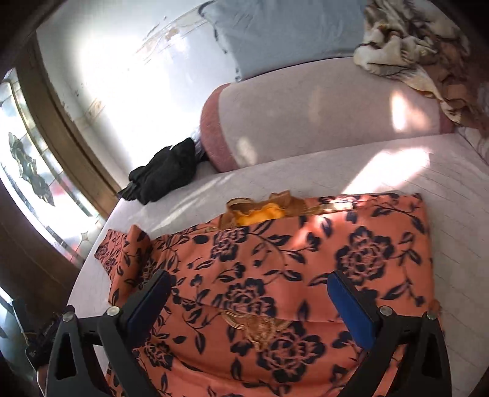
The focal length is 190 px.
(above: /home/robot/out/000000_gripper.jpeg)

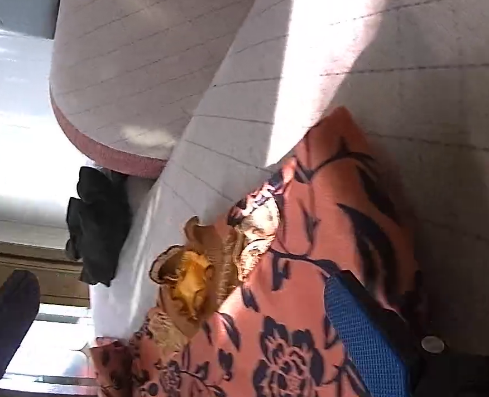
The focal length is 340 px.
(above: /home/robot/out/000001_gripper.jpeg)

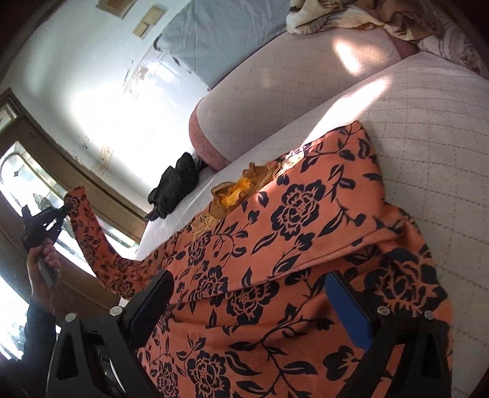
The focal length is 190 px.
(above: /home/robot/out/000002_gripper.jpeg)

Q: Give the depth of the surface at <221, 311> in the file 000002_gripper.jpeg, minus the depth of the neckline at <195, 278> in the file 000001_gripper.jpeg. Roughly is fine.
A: -86 mm
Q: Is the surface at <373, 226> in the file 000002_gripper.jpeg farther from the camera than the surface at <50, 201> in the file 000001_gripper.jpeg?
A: no
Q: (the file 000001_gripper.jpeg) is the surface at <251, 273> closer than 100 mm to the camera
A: no
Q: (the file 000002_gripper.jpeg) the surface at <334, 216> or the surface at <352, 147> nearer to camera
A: the surface at <334, 216>
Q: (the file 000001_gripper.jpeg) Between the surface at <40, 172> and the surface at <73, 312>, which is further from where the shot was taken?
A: the surface at <73, 312>
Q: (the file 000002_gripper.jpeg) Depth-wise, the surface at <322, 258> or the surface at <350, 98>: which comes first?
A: the surface at <322, 258>
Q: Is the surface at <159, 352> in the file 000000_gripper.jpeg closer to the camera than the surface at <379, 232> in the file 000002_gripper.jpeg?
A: no
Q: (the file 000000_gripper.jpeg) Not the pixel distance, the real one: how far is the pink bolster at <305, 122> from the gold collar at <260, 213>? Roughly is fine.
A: 283 mm
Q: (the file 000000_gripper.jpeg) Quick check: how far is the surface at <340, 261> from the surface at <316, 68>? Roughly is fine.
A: 434 mm
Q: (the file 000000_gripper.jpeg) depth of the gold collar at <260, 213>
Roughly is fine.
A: 291 mm
